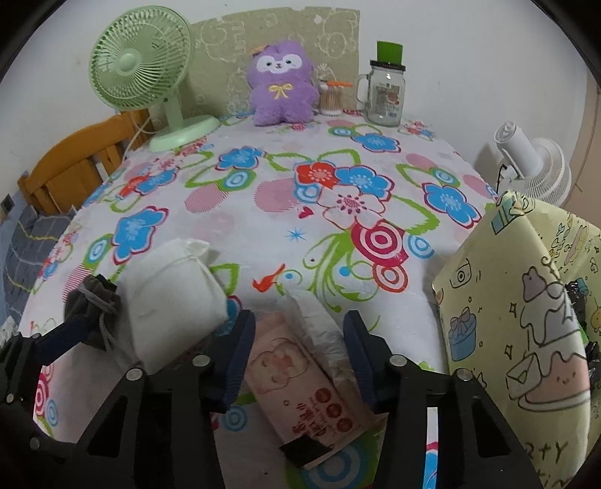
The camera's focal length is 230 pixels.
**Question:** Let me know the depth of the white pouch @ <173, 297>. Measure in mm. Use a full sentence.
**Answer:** The distance from the camera to the white pouch @ <173, 297> comes out to 130 mm.

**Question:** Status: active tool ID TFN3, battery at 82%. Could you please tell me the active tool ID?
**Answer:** The active tool ID is TFN3.

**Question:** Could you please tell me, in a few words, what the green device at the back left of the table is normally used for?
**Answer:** Blowing air to cool people

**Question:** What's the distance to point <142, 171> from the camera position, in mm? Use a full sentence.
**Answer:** From the lens, point <142, 171> is about 324 mm away.

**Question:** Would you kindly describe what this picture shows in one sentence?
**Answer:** A robot gripper is over a table with a colourful floral cloth, which holds a pink packet, a white pouch, a purple plush toy, a green fan and a glass jar with a green lid.

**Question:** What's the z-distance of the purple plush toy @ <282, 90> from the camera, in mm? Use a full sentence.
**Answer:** By my estimate, the purple plush toy @ <282, 90> is 353 mm from the camera.

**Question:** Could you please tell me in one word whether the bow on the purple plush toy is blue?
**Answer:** Yellow

